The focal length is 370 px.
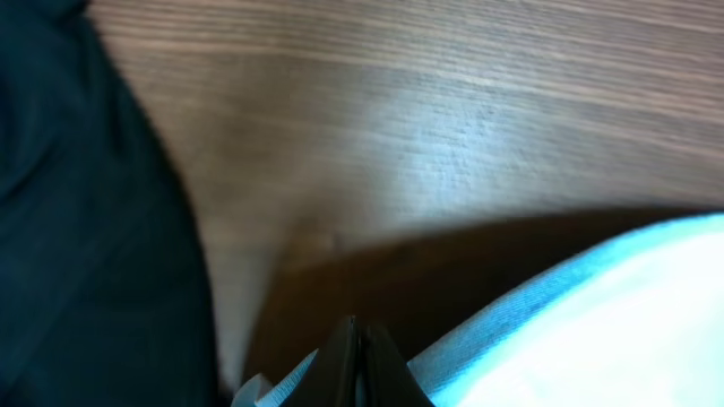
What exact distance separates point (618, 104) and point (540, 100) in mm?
42

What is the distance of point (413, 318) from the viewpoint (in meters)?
0.208

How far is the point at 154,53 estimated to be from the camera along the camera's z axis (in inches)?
7.06

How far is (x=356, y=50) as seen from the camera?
181 millimetres

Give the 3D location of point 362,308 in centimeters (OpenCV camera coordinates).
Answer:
(0.0, 5.8, 20.6)

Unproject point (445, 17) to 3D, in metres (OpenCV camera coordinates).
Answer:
(0.040, -0.092, 0.179)

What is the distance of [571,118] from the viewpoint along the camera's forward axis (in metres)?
0.190

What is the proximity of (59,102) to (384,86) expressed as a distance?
0.511 feet

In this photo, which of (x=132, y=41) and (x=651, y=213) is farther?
(x=651, y=213)

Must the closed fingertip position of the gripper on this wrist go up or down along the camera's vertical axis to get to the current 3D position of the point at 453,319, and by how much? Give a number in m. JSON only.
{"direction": "down", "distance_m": 0.032}

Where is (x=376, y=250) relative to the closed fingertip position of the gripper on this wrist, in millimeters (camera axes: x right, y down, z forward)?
(8, -9, 105)

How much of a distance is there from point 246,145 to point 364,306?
4.27 inches

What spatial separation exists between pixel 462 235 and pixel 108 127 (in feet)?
0.616

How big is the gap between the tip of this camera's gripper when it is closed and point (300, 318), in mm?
120

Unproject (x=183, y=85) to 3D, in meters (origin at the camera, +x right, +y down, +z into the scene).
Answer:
(-0.090, -0.060, 0.182)

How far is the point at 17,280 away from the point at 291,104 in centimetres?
16.9

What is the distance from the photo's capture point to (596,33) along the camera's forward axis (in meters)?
0.182

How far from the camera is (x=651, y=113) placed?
0.190 meters

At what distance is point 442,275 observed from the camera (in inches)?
8.02

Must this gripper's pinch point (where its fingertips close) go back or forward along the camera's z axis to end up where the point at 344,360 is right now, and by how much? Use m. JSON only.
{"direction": "back", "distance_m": 0.025}

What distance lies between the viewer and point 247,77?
18.2cm

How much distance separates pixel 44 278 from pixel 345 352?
0.200 meters

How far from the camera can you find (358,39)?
0.592 feet

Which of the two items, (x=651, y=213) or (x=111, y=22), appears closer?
(x=111, y=22)
